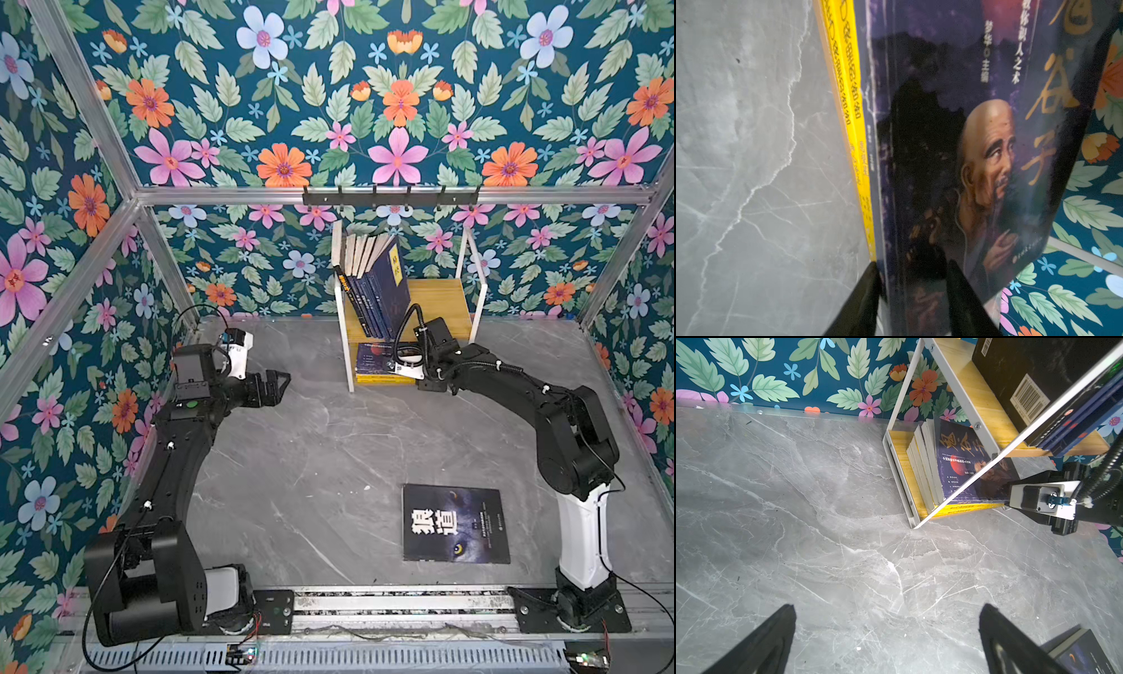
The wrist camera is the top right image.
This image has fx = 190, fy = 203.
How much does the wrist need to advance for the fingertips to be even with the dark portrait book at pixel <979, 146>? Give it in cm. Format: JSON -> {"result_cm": 2.1}
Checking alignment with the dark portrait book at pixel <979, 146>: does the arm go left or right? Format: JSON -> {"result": "right"}
